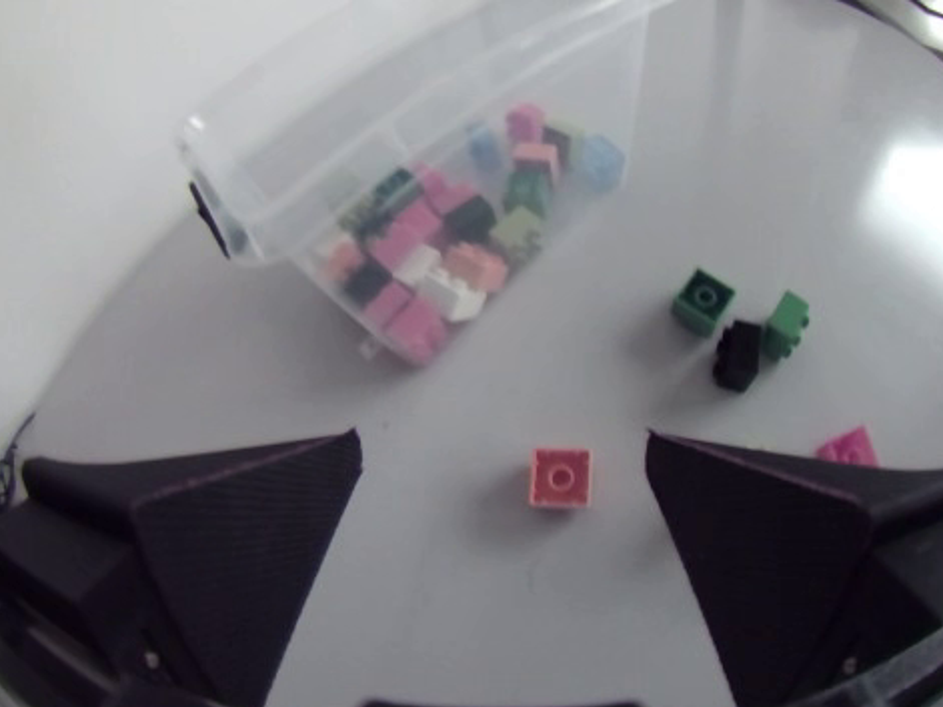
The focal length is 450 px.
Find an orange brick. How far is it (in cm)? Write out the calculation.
Position in the image: (561, 477)
Endpoints: (529, 478), (589, 478)
Span in the image = 589 - 529 = 60 px
Physical span ≈ 3.2 cm
Distance = focal length × physical span / span in the image = 450 × 3.2 / 60 = 24.0 cm
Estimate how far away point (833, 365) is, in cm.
24.4
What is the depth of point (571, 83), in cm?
21.3
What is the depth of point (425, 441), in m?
0.276
